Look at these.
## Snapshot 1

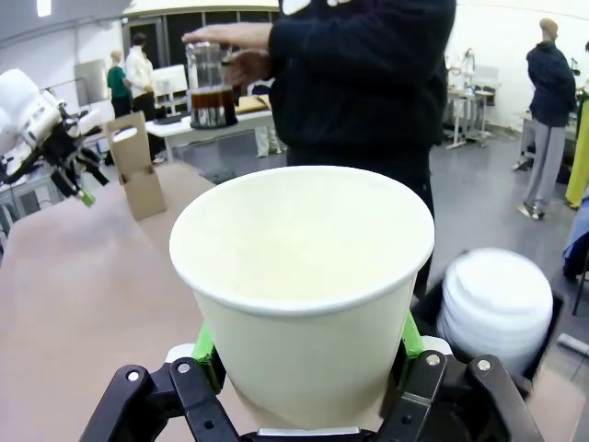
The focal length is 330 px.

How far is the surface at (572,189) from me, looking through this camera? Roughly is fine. The estimated depth of the surface at (572,189) from the camera is 2.6m.
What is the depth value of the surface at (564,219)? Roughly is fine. Relative to the camera, the surface at (564,219) sits at a depth of 2.4m.
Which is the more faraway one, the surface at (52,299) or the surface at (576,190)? When the surface at (52,299) and the surface at (576,190) are compared by camera distance, the farther is the surface at (576,190).
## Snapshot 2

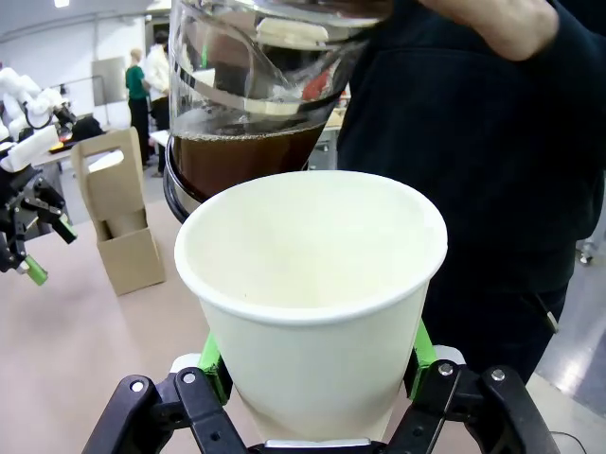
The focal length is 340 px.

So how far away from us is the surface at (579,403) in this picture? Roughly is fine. In camera coordinates, the surface at (579,403) has a depth of 1.1m.
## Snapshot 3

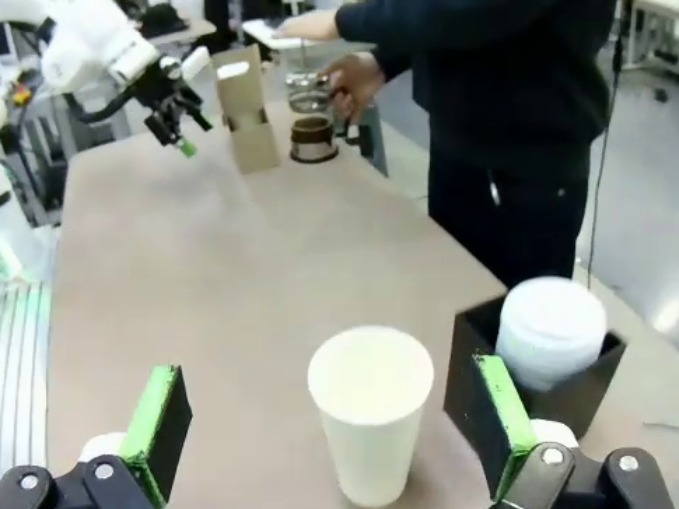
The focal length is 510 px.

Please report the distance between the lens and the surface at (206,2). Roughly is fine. The distance between the lens and the surface at (206,2) is 4.6m.
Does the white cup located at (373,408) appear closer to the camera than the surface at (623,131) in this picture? yes
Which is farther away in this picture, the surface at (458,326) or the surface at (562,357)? For the surface at (458,326) versus the surface at (562,357), the deeper object is the surface at (458,326).
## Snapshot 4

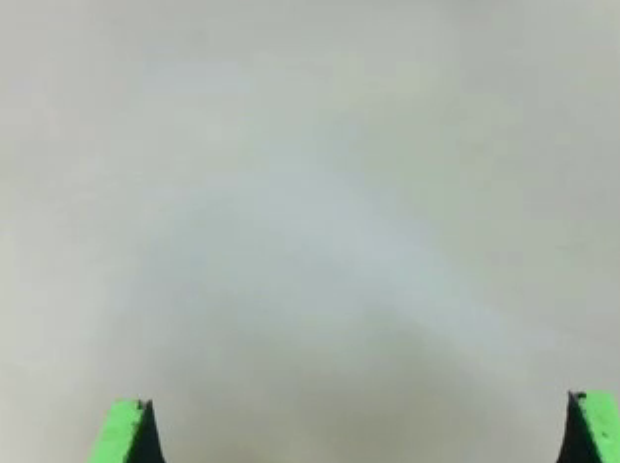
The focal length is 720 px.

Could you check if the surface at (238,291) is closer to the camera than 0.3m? yes
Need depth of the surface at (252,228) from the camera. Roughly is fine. The distance between the lens and the surface at (252,228) is 0.3m.
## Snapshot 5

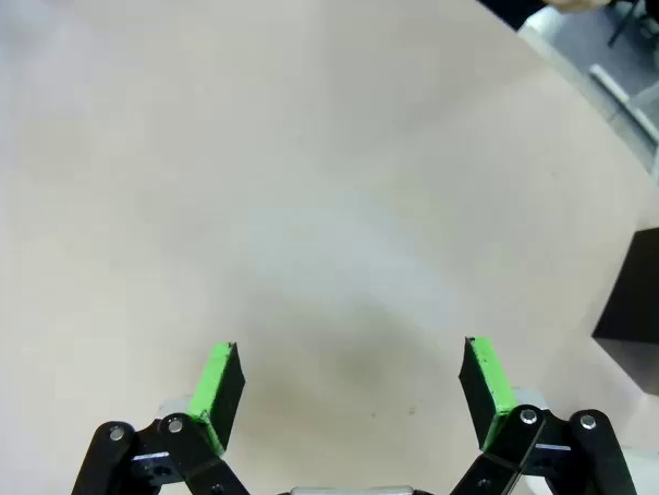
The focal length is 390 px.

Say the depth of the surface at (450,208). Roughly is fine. Seen from the camera, the surface at (450,208) lies at a depth of 0.3m.
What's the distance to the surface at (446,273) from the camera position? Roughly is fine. The distance from the camera to the surface at (446,273) is 0.3m.
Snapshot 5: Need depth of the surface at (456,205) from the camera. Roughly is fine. From where the picture was taken, the surface at (456,205) is about 0.3m away.
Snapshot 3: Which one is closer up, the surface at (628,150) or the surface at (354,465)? Of the surface at (628,150) and the surface at (354,465), the one in front from the camera's view is the surface at (354,465).
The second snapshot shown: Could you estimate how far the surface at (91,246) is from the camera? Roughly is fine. The distance between the lens and the surface at (91,246) is 0.6m.
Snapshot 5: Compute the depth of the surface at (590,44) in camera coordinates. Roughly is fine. The camera is separated from the surface at (590,44) by 1.4m.
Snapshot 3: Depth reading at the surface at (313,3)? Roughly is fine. Seen from the camera, the surface at (313,3) lies at a depth of 5.1m.
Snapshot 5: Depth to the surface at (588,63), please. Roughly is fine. The camera sees the surface at (588,63) at a depth of 1.4m.
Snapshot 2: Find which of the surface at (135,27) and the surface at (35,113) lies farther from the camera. For the surface at (135,27) versus the surface at (35,113), the deeper object is the surface at (135,27).
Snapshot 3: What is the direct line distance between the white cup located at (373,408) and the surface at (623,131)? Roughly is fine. Straight-line distance, the white cup located at (373,408) to the surface at (623,131): 3.6m.
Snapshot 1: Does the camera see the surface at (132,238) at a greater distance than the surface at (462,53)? no
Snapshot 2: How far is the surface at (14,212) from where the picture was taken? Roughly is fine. The camera's distance to the surface at (14,212) comes out to 0.3m.
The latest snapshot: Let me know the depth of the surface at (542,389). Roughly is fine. The distance from the camera to the surface at (542,389) is 0.3m.
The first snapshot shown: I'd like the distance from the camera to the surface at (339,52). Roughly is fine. The surface at (339,52) has a depth from the camera of 0.5m.
